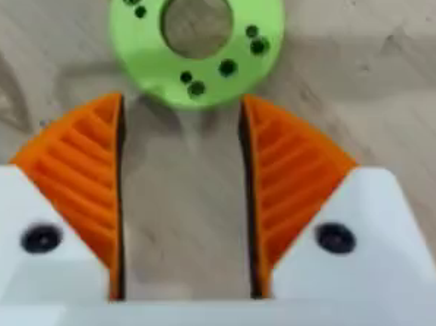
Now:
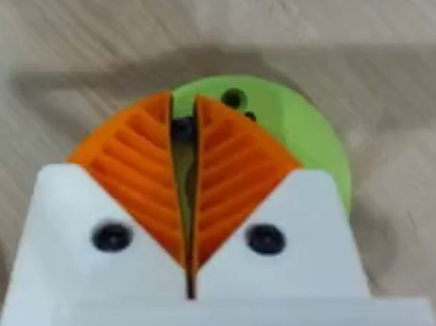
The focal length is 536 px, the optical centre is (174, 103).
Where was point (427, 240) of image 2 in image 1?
[345, 51]
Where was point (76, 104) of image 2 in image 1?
out of view
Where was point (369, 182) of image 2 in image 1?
[298, 11]
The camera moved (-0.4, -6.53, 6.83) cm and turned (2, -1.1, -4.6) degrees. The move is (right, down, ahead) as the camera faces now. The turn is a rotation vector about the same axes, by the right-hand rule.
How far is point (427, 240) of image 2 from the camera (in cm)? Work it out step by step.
Match in image 1: (345, 51)
Lens distortion: small
Corrected for the turn = (345, 51) rotated by (-2, 1.1, 4.6) degrees = (359, 84)
Parallax in y = 84 - 240 = -156 px
Pixels from centre = 84 - 103 = -19 px
Depth = (focal length · move down - pixels from centre · move ahead) / parallax = (536 · (-6.53) - (-19) · 6.83) / (-156) = (-3500.08 - (-129.77)) / (-156) = -3370.31 / (-156) = 21.6 cm
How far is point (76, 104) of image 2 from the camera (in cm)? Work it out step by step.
Match in image 1: out of view, so can't triangulate
Depth ≈ 22.3 cm
